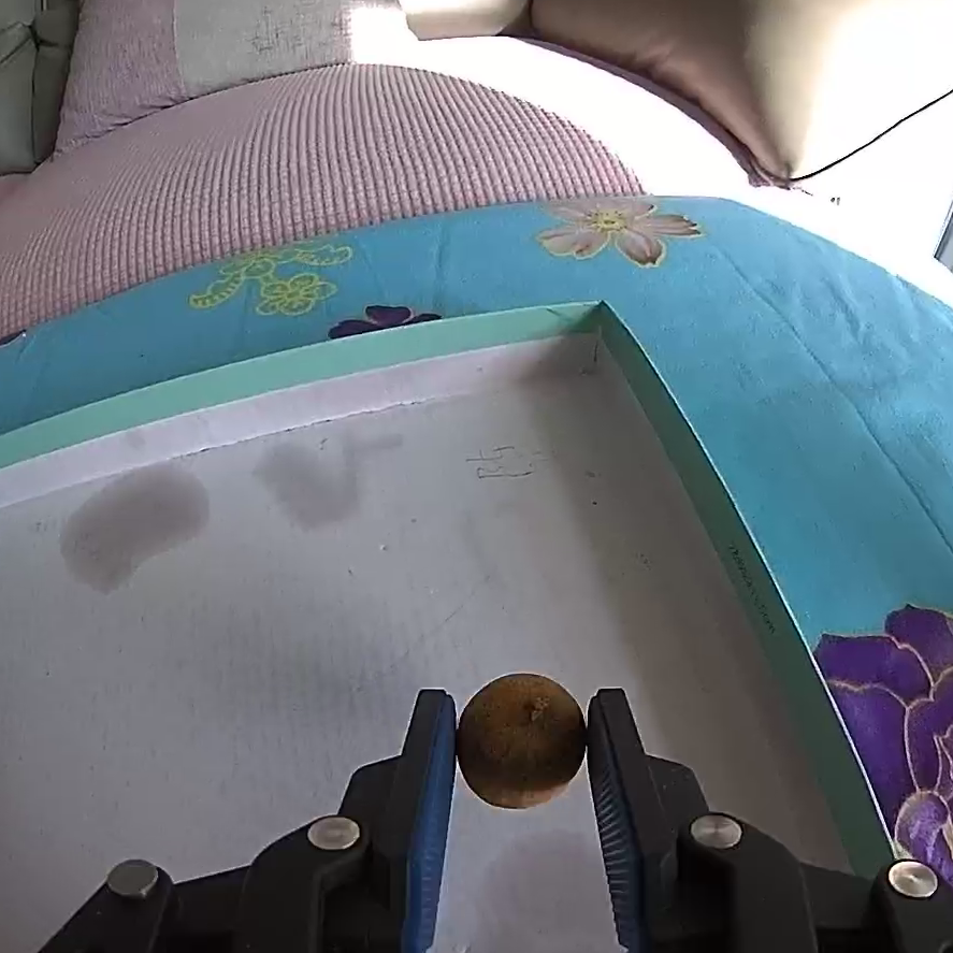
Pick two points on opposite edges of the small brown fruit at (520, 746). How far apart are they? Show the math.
Physical size ≈ 2.6 cm
Opposite edges: (520, 674), (520, 808)
Apparent size = 808 − 674 = 134 px
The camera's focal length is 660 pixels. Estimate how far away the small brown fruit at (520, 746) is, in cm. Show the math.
Depth = focal length × physical size / apparent size = 660 × 2.6 / 134 = 12.8 cm
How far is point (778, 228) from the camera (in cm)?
31.3
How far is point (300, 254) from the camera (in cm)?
29.6
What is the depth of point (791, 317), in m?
0.258
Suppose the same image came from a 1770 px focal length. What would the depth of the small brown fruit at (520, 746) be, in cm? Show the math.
Depth = focal length × physical size / apparent size = 1770 × 2.6 / 134 = 34.3 cm
